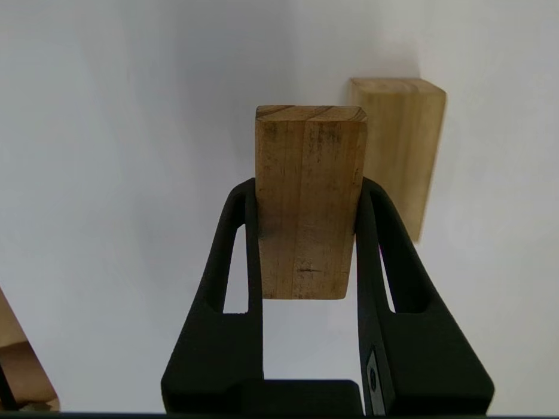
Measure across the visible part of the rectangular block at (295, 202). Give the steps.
Physical span ≈ 3.1 cm
Edge pixels: (256, 202), (357, 203)
Span in the image = √((357 - 256)² + (203 - 202)²) = 101 px
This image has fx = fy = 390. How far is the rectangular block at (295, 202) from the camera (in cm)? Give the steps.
Depth = focal length × physical span / span in the image = 390 × 3.1 / 101 = 12.0 cm
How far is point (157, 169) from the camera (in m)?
0.202
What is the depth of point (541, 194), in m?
0.208
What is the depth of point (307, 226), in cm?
12.2
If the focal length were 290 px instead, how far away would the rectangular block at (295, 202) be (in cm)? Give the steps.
Depth = focal length × physical span / span in the image = 290 × 3.1 / 101 = 8.9 cm
